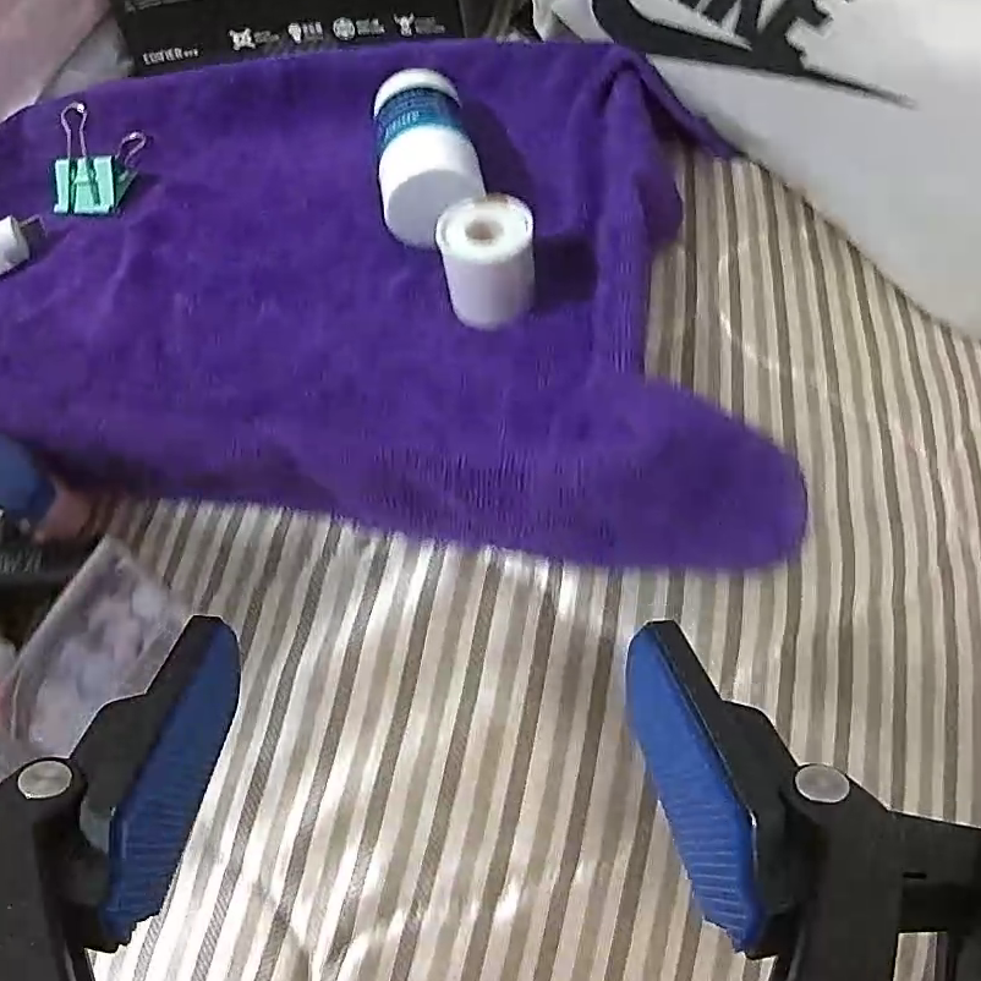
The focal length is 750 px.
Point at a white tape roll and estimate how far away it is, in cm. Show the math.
Pixel: (482, 234)
Opposite edges: (477, 199), (507, 323)
Size in pixels = sqrt((507 - 477)^2 + (323 - 199)^2) = 128 px
Actual size ≈ 4.0 cm
Distance from the camera = focal length * actual size / size in pixels = 750 * 4.0 / 128 = 23.4 cm
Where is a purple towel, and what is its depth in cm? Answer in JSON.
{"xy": [231, 339], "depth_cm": 25.5}
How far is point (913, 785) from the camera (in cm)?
14.3
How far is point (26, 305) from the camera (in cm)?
29.3
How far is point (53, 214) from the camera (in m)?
0.330
